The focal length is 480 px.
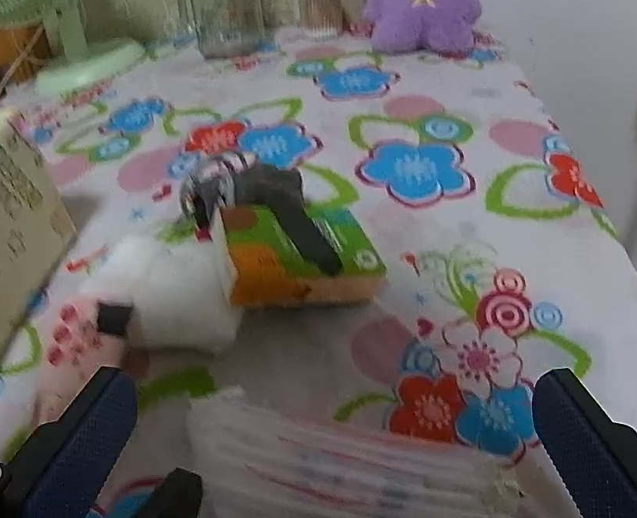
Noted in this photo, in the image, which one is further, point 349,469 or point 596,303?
point 596,303

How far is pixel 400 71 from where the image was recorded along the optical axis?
460 millimetres

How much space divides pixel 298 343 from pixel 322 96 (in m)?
0.28

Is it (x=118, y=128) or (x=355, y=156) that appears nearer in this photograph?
(x=355, y=156)

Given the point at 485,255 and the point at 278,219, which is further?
the point at 485,255

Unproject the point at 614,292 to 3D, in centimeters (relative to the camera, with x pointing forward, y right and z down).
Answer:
(21.8, 15.6, 1.9)

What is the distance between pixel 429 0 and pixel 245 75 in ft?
0.73

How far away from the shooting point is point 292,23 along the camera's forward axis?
2.086 ft

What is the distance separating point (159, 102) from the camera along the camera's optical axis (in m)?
0.46

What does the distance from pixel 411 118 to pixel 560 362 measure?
0.812 ft

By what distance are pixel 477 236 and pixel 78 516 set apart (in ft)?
0.78

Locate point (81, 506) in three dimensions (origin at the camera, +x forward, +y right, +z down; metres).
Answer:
(0.076, -0.046, 0.049)

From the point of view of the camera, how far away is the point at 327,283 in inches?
8.30

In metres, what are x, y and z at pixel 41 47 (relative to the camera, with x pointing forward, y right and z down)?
(0.671, -0.484, -0.358)

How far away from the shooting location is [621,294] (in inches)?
8.49

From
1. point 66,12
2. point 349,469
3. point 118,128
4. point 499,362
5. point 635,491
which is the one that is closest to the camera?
point 635,491

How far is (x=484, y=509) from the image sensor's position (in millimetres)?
139

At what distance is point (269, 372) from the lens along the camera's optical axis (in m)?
0.21

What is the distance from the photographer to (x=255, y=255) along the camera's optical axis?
20.2 cm

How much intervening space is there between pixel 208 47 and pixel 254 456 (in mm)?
510

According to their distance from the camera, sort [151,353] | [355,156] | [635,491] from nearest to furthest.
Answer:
[635,491], [151,353], [355,156]

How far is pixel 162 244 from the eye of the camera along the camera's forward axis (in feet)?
0.83

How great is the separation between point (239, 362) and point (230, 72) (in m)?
0.39
